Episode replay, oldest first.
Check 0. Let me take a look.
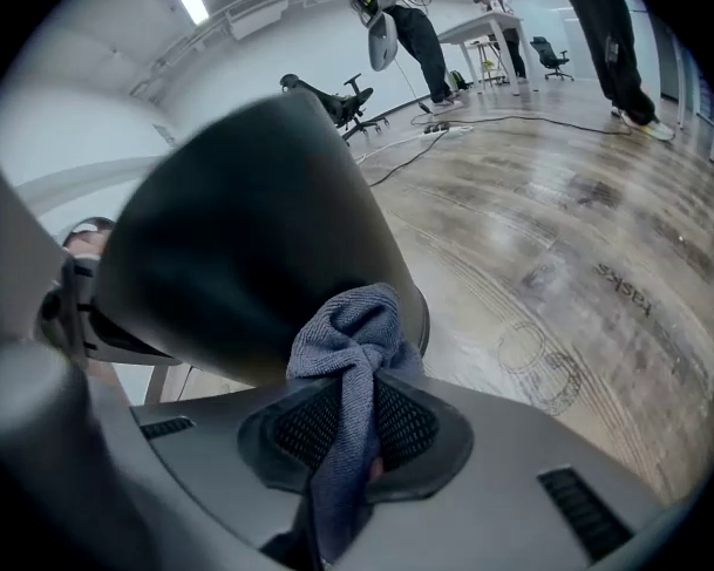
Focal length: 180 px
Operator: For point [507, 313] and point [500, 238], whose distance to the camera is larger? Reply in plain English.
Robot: The farther one is point [500, 238].
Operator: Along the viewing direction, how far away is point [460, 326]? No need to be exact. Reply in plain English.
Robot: The depth is 20 cm.
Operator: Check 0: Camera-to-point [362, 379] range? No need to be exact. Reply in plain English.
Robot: I'd say 9 cm.
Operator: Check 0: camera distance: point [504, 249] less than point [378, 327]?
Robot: No
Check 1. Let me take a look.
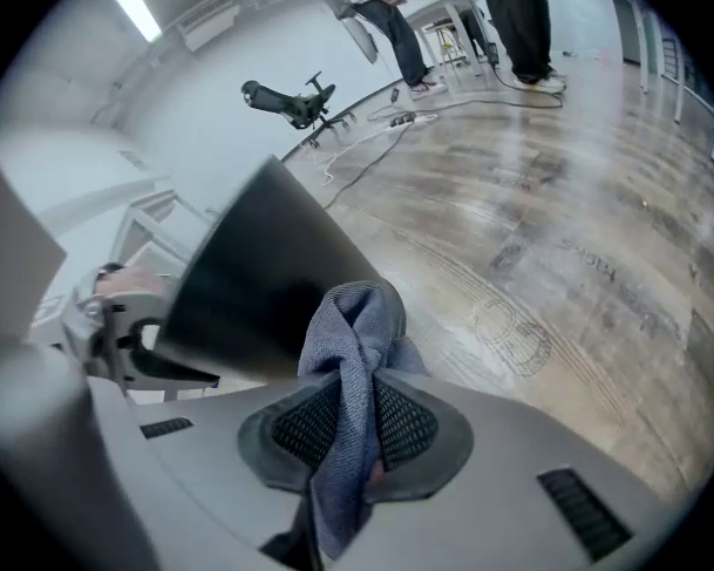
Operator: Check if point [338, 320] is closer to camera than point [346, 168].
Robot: Yes
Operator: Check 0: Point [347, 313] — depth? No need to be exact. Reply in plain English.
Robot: It's roughly 11 cm from the lens.
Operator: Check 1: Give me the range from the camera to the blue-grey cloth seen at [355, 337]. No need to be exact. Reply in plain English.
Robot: Depth: 11 cm.
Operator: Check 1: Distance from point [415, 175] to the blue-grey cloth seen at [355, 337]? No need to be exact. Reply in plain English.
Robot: Just about 50 cm.
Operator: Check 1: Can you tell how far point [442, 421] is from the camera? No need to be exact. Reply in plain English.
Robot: 5 cm, roughly.
